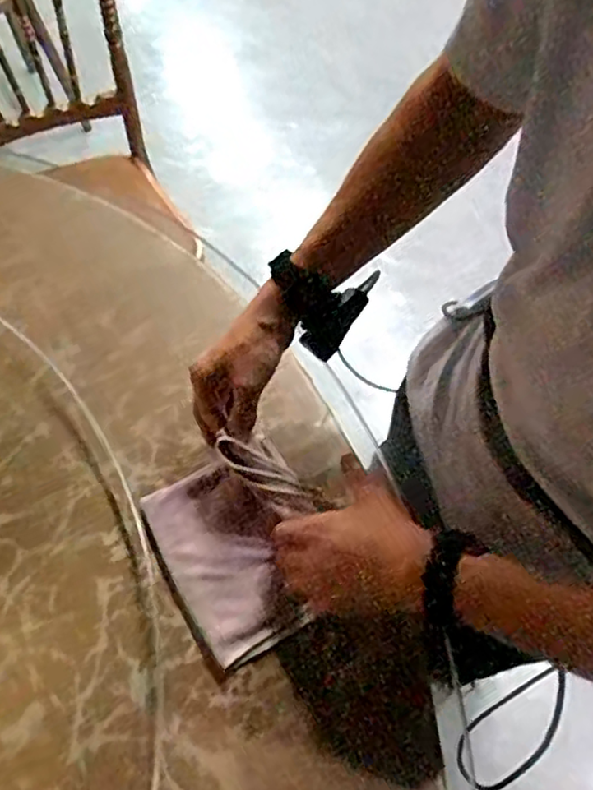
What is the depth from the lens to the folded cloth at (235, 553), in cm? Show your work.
Opposite edges: (192, 473), (300, 628)
True span across the view ≈ 16.8 cm
Span in the image = sqrt((300 - 192)^2 + (628 - 473)^2) = 189 px
Focal length ≈ 650 px
Distance from the camera = focal length * true span / span in the image = 650 * 16.8 / 189 = 57.8 cm
